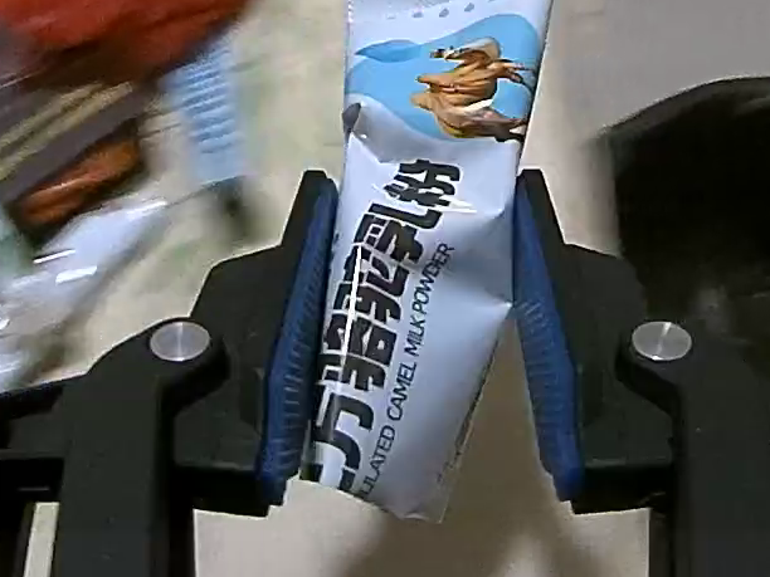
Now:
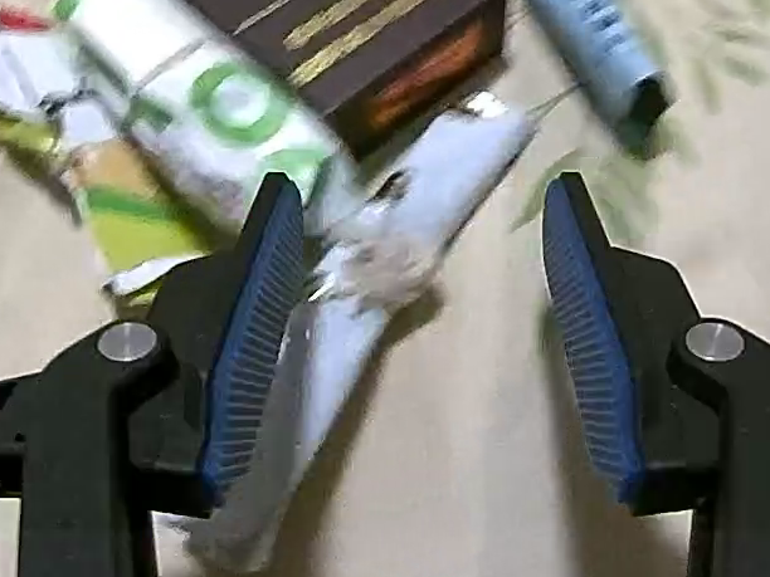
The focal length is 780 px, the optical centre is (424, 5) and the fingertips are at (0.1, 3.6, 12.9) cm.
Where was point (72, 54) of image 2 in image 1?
out of view
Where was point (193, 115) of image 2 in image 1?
out of view
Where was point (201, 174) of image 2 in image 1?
out of view
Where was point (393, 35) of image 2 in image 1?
[55, 148]
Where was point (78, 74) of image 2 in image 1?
out of view
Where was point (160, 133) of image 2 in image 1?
out of view
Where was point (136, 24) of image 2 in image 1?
out of view
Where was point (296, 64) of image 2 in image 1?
out of view
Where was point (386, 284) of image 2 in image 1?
[30, 333]
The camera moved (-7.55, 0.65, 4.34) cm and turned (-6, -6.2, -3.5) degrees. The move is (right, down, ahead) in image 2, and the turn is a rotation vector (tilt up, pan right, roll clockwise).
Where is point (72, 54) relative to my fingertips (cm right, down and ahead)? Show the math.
In image 1: out of view, so can't triangulate
Depth by eye: about 16.6 cm
Right of the camera: about -8.1 cm
Down from the camera: about 1.1 cm
Offset = (right, down, depth) - fingertips = (-8.1, 1.1, 16.6) - (0.1, 3.6, 12.9) = (-8.2, -2.5, 3.7) cm
Between the fingers? no
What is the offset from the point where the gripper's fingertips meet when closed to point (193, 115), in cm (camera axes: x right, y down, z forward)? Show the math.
In image 1: out of view, so can't triangulate
Depth by eye: about 14.0 cm
Right of the camera: about -4.3 cm
Down from the camera: about 2.0 cm
Offset = (right, down, depth) - fingertips = (-4.3, 2.0, 14.0) - (0.1, 3.6, 12.9) = (-4.4, -1.6, 1.1) cm
Between the fingers? maybe
